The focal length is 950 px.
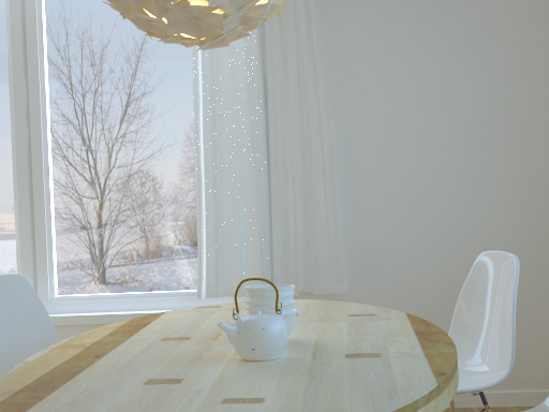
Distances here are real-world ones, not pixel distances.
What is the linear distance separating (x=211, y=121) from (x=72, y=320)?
130 centimetres

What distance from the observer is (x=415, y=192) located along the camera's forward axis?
4.97 m

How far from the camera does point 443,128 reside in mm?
4946

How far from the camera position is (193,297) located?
16.8ft

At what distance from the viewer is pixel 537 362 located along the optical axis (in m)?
4.94

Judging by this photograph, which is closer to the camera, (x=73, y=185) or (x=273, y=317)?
(x=273, y=317)

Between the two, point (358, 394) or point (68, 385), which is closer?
point (358, 394)

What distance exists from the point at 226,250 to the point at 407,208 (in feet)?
3.16

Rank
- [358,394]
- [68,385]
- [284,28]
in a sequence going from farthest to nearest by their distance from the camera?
[284,28] → [68,385] → [358,394]

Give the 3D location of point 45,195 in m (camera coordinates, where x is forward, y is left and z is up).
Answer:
(5.20, 1.27, 0.06)

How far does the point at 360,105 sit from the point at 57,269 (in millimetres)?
1884

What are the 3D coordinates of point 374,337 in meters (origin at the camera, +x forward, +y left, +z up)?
(2.77, -0.29, -0.38)

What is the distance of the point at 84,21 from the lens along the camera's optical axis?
5.17 meters

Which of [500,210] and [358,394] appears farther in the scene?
[500,210]

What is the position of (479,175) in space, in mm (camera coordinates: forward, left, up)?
(4937, -1053, 160)

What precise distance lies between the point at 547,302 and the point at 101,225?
2.38 metres

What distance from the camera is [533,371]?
4942 mm

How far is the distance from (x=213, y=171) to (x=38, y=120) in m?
1.04

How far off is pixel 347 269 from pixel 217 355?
8.12 ft

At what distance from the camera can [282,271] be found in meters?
4.94

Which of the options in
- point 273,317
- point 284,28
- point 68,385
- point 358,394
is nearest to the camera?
point 358,394

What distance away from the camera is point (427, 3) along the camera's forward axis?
4936 millimetres

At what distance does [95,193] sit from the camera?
17.0 feet
